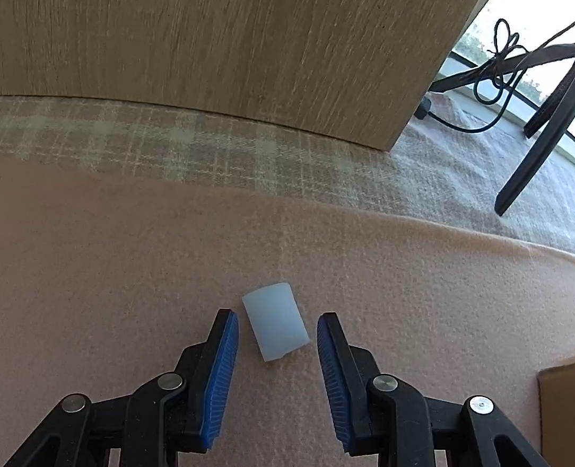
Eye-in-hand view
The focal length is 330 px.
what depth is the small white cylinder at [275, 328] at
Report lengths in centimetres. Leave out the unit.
12.6

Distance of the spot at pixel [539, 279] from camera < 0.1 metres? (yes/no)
No

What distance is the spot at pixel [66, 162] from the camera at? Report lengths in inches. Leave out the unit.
5.4

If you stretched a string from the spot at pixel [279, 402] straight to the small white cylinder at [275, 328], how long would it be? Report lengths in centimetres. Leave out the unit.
3.1

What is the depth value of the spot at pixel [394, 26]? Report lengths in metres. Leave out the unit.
0.136

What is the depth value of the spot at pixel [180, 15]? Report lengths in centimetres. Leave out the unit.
12.8

